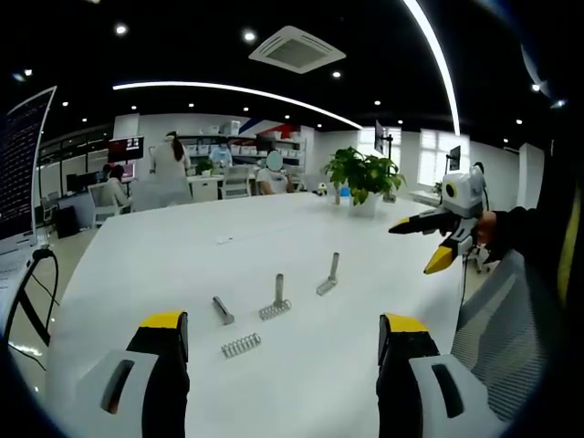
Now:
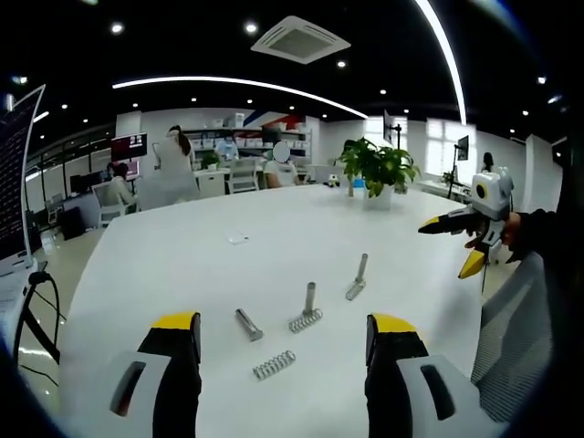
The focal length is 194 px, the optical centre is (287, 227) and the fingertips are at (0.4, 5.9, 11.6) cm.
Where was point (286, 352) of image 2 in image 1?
[254, 335]
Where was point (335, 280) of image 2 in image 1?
[308, 277]
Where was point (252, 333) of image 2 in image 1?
[225, 318]
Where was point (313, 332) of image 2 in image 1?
[282, 320]
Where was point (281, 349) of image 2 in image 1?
[249, 332]
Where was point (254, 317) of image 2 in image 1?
[229, 305]
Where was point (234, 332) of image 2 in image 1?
[209, 316]
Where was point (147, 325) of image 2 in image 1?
[135, 318]
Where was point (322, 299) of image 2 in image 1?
[292, 292]
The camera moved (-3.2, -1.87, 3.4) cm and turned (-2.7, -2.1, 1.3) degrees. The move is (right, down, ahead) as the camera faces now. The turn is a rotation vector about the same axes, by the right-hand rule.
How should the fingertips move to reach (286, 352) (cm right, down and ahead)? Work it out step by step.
In image 1: (254, 335)
Lens distortion: too large to triangulate
Depth by eye ≈ 20.1 cm
Right of the camera ≈ -0.1 cm
Down from the camera ≈ 15.3 cm
From the fingertips = (right, down, depth) - fingertips = (-0.1, 15.3, 20.1) - (0.4, 5.9, 11.6) = (-0.5, 9.4, 8.5) cm
Would the fingertips close on that exact spot? no
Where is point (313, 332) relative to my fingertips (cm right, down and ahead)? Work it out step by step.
In image 1: (282, 320)
Lens distortion: too large to triangulate
Depth by eye ≈ 23.8 cm
Right of the camera ≈ 3.6 cm
Down from the camera ≈ 14.5 cm
From the fingertips = (right, down, depth) - fingertips = (3.6, 14.5, 23.8) - (0.4, 5.9, 11.6) = (3.2, 8.6, 12.2) cm
Would the fingertips close on that exact spot? no
